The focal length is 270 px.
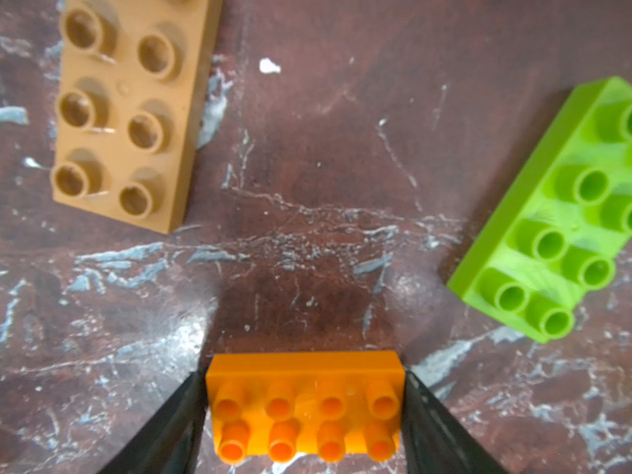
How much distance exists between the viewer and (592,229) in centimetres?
7.8

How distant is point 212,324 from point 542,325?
0.329 feet

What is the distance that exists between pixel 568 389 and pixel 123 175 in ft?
0.53

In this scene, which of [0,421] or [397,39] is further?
[0,421]

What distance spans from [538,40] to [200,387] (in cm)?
13.8

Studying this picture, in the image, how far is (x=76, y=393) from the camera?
0.09 meters

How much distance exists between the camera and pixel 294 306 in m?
0.09

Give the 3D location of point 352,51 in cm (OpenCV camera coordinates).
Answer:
(1.0, -4.7, 7.2)

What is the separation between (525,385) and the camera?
10.4 centimetres

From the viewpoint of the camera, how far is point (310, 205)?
82 mm

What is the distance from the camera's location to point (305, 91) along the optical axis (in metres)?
0.07

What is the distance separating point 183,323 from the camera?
0.09 m

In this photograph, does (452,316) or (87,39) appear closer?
(87,39)

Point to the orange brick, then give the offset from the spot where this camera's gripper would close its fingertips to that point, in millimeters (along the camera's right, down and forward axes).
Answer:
(305, 405), offset (2, 2, -9)

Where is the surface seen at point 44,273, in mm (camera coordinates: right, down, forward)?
(-89, 11, 82)

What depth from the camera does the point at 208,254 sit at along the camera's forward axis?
0.275 feet

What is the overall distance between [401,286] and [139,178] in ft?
0.27
